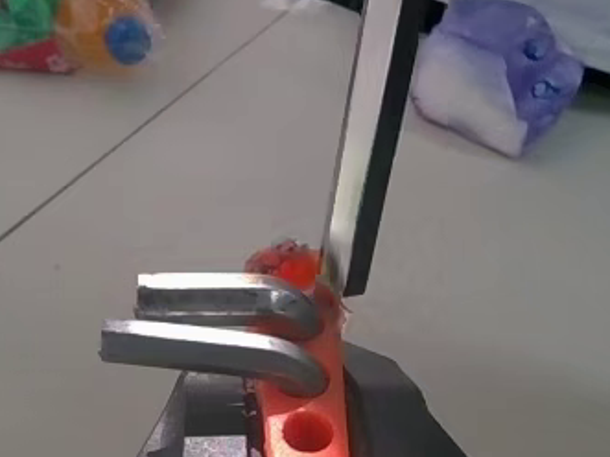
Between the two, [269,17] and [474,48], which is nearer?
[474,48]

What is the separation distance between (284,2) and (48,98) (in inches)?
12.84

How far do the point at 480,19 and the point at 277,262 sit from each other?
0.521 metres

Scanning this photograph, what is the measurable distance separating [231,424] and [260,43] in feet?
1.840

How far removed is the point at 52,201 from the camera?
35.8 cm

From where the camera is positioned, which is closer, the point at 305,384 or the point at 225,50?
the point at 305,384

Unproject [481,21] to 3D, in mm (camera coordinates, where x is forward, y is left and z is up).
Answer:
(562, -125, 148)

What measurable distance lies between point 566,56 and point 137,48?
0.338m

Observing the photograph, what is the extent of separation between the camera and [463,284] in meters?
0.384

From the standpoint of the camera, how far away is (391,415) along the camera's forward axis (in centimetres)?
7.5

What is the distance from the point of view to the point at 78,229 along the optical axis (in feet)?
1.128

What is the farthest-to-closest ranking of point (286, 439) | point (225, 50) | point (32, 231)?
point (225, 50), point (32, 231), point (286, 439)

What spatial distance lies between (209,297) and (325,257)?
0.049 ft

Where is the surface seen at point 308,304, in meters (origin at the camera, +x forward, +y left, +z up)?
(0.075, 0.000, -0.008)

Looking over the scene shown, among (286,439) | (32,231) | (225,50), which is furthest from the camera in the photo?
(225,50)

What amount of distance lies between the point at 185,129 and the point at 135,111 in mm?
35

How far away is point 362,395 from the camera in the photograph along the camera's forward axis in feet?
0.253

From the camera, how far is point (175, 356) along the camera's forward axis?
6.8 cm

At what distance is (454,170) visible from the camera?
0.495 m

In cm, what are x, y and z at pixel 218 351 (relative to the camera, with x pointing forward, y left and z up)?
(6.8, 0.8, -1.2)

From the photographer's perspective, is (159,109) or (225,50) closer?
(159,109)

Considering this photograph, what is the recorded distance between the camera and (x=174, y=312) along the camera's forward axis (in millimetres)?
75

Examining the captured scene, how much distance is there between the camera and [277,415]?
71 mm
